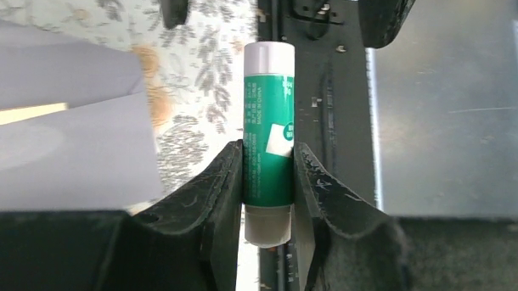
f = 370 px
Q1. Hey, how wide's the glue stick in meters?
A1. 0.018 m

Q2. The glue stick: how long in meters?
A2. 0.075 m

Q3. need distance the envelope @ (68, 159) to the glue stick @ (267, 198)
(Unit: meters)
A3. 0.231 m

